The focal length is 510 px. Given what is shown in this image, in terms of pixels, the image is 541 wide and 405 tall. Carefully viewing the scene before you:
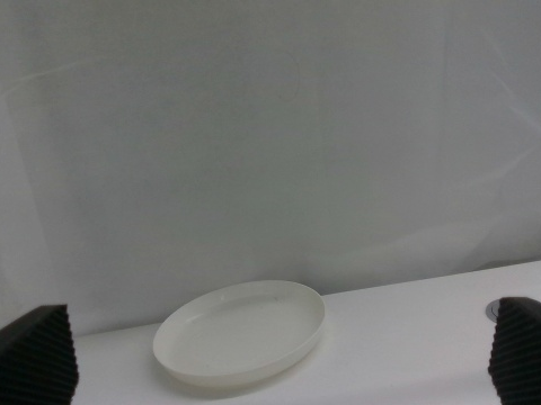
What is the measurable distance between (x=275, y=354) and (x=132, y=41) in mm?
356

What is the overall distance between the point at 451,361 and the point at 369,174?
0.232m

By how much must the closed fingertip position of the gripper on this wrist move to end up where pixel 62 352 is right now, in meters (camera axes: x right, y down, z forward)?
(-0.051, 0.001, -0.006)

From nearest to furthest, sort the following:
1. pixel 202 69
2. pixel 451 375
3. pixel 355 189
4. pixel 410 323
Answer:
pixel 451 375 → pixel 410 323 → pixel 202 69 → pixel 355 189

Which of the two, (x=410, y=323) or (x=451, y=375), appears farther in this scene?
(x=410, y=323)

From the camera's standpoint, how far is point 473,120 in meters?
0.596

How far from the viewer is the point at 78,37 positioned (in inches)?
20.97

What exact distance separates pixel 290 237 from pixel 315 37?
0.751ft

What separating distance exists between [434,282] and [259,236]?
20.9cm

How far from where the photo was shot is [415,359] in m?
0.455

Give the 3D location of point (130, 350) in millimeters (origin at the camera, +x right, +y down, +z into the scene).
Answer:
(-155, 164, 561)

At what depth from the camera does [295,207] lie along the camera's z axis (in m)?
0.600

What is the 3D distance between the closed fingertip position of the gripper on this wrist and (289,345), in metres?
0.405

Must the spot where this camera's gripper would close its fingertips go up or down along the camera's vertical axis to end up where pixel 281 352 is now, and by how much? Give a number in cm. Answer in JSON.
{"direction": "down", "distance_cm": 11.5}

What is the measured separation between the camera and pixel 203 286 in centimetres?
61.9

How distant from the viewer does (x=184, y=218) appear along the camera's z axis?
594mm

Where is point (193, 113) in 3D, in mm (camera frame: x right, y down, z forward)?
(-85, -99, 562)

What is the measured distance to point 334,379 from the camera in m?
0.447

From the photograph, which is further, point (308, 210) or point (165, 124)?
point (308, 210)

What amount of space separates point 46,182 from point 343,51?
359mm

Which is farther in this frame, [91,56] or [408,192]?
[408,192]

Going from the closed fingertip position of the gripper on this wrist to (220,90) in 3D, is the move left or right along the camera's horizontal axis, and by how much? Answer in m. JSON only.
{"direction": "left", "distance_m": 0.059}

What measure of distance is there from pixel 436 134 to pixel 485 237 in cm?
14.8

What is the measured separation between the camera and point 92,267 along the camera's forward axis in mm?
600

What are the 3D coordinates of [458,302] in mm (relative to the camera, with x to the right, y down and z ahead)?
(197, 105, 542)

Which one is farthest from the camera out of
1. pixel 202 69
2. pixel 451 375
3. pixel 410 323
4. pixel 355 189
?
pixel 355 189

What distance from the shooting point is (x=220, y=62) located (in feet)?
1.803
